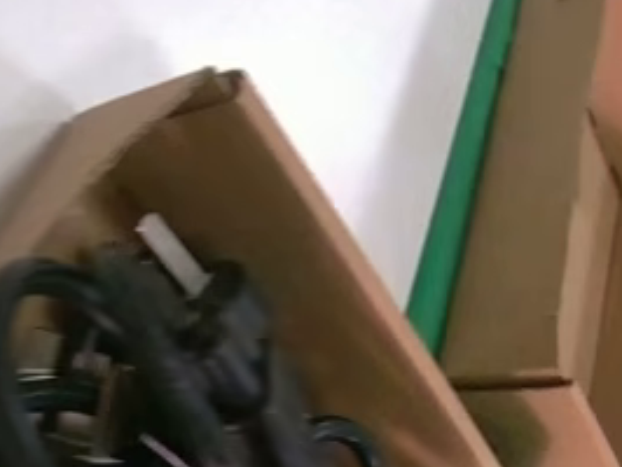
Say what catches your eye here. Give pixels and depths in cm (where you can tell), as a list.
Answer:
- box wall (272, 206): 19.2 cm
- cables (153, 419)

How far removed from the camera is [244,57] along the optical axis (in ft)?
0.957

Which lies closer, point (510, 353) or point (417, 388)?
point (417, 388)

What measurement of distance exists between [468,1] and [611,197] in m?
0.189

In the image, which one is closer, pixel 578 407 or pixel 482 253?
pixel 578 407

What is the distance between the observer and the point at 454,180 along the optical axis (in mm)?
394

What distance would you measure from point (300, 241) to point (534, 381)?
0.159 m

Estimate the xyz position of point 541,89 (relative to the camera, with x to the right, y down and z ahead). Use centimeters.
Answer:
(9.8, -6.1, 41.0)

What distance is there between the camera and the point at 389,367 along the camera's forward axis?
236 millimetres

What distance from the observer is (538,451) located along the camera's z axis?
36.3 centimetres

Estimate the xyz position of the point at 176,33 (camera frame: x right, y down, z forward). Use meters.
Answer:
(-0.039, -0.057, 0.266)

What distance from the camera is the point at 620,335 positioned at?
524mm

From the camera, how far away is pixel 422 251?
1.218ft

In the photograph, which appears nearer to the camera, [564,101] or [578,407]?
[578,407]

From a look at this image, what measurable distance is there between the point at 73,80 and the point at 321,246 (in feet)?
0.266

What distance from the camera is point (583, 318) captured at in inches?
20.30

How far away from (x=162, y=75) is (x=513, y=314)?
0.531 ft

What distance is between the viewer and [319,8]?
13.05 inches
